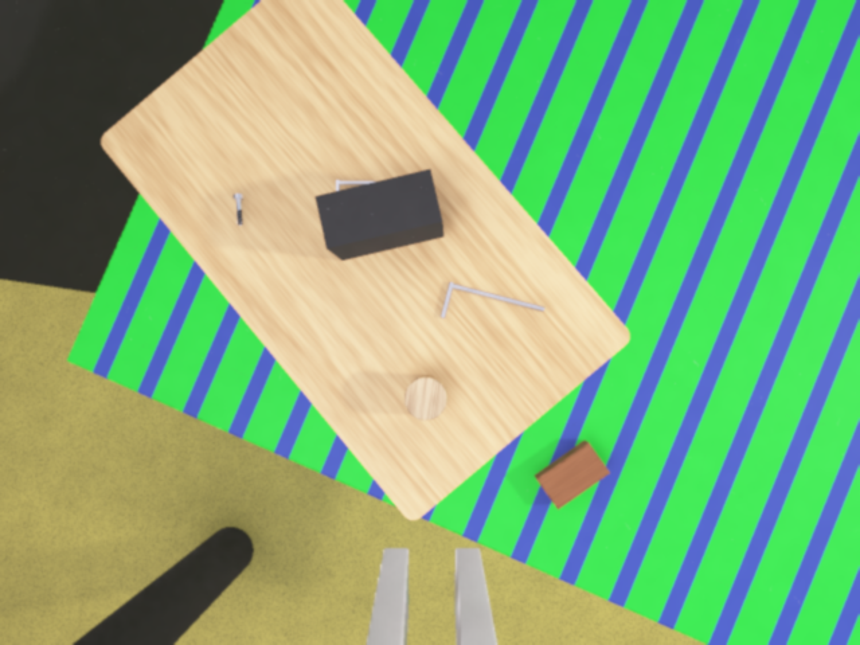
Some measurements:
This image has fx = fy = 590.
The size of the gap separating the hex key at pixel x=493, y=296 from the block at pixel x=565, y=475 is 0.11 metres.
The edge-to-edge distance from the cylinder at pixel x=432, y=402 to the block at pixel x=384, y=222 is 0.11 metres.
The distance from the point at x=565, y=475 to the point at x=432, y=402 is 0.13 metres.
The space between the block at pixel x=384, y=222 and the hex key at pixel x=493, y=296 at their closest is 0.04 metres.
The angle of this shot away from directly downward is 3 deg.
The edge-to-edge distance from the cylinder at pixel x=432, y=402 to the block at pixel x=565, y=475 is 0.10 metres.
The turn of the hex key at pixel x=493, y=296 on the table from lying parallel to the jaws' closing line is 15 deg.
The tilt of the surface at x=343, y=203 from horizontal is 0 deg.
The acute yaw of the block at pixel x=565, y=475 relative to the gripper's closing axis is 35 deg.
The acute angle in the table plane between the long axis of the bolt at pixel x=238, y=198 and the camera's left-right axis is 86 deg.
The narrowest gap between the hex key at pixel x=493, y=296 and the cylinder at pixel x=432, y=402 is 0.05 metres.
